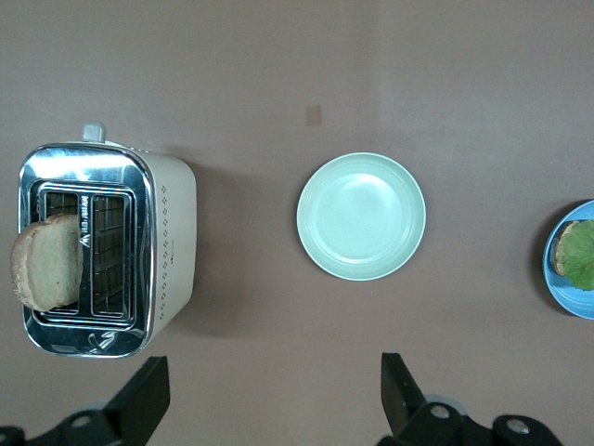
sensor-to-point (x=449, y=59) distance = 54.8 centimeters.
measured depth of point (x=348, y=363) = 60.8 centimeters.
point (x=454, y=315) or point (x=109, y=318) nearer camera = Point (x=109, y=318).
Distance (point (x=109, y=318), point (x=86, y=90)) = 36.4 centimeters.
